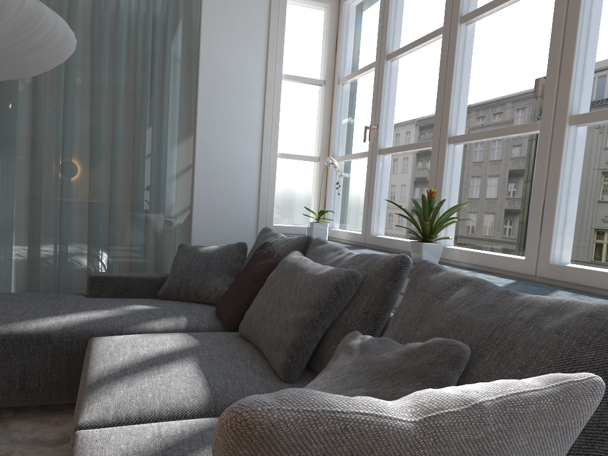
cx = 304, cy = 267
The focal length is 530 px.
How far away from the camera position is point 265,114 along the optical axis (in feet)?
11.7

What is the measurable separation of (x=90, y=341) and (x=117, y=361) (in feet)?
1.41

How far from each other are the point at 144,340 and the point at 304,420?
179 centimetres

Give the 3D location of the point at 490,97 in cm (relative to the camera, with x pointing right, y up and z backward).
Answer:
(877, 803, -2474)

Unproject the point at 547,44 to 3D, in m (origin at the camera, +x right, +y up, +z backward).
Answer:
(10.64, 9.75, -22.99)

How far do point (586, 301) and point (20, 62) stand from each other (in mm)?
2074

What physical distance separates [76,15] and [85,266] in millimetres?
1504

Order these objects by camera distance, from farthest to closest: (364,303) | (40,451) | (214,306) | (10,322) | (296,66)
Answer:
1. (296,66)
2. (214,306)
3. (10,322)
4. (40,451)
5. (364,303)

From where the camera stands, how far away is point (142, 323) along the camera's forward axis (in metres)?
2.44

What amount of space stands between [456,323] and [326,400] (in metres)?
0.80

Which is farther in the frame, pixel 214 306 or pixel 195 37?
pixel 195 37

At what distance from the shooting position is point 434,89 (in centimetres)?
2578

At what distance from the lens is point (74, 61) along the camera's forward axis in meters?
3.15

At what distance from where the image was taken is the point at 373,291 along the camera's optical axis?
1.75 meters

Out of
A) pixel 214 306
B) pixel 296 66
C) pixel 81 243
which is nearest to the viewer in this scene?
pixel 214 306

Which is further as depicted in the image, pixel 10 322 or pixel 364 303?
pixel 10 322

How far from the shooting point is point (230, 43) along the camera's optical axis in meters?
3.44

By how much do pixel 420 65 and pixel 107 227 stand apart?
25.4 m

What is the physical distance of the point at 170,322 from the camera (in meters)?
2.50

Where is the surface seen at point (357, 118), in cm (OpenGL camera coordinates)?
(279, 782, -2756)

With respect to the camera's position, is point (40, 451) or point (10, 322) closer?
point (40, 451)

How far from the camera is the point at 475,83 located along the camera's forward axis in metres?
24.9

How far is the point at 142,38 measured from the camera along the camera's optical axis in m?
3.26
